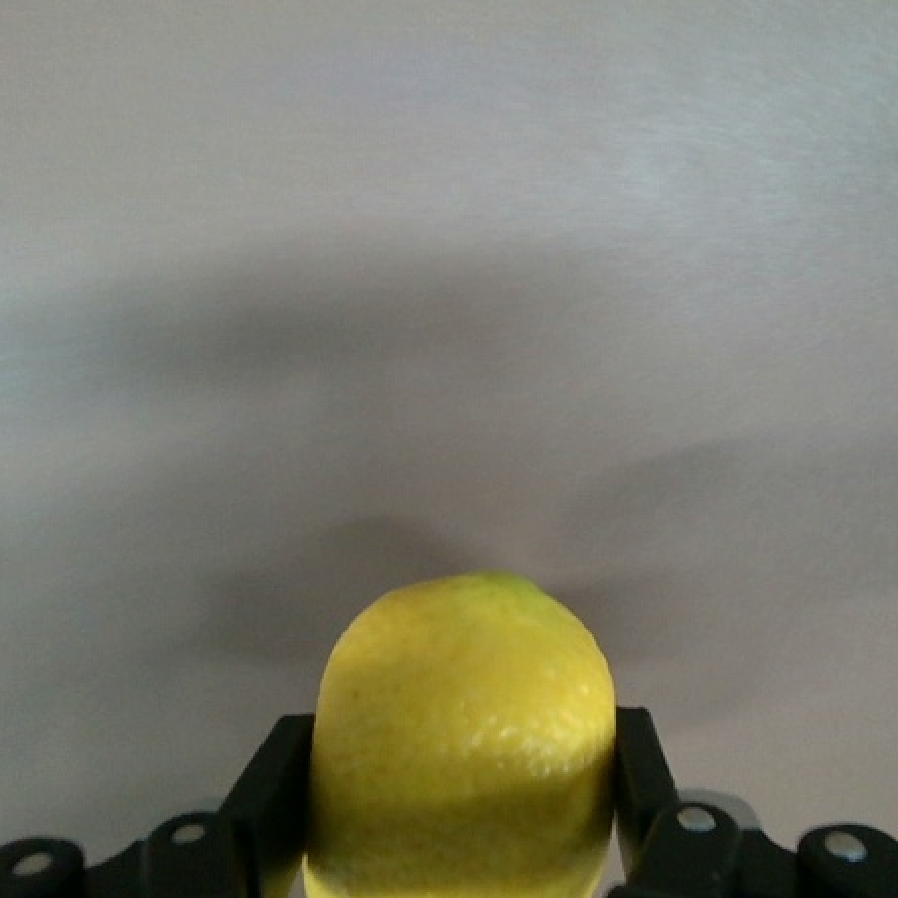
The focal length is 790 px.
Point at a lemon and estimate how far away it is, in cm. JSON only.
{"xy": [463, 734], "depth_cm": 12.3}
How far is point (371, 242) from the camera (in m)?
0.198
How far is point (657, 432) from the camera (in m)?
0.210
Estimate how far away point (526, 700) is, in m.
0.128
